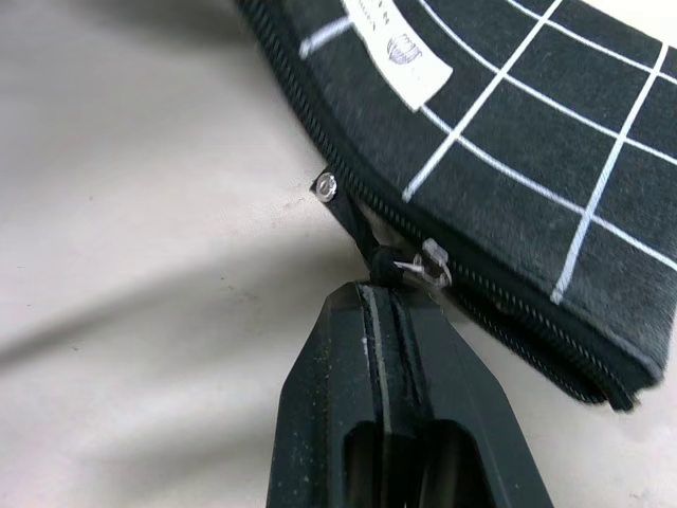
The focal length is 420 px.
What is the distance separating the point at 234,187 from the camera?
0.107 meters

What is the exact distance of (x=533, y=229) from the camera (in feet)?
0.296

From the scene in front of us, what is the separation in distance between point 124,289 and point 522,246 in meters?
0.090

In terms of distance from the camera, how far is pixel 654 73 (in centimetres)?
13.1

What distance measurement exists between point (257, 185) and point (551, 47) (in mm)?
97

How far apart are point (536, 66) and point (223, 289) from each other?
4.17 inches

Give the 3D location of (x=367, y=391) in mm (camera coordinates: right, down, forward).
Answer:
(5, 20, 60)

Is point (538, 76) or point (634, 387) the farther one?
point (538, 76)

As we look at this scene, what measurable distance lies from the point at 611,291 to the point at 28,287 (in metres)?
0.129

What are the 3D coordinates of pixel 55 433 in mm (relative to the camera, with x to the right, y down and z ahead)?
(-60, 39, 90)

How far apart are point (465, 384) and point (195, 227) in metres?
0.073

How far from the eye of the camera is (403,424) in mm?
58

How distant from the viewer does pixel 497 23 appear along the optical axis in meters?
0.123

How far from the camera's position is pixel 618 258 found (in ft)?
0.300

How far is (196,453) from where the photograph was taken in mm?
92

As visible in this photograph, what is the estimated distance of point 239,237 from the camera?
0.345ft

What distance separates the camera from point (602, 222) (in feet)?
0.314

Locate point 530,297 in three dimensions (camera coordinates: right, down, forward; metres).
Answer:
(0.040, 0.009, 0.084)
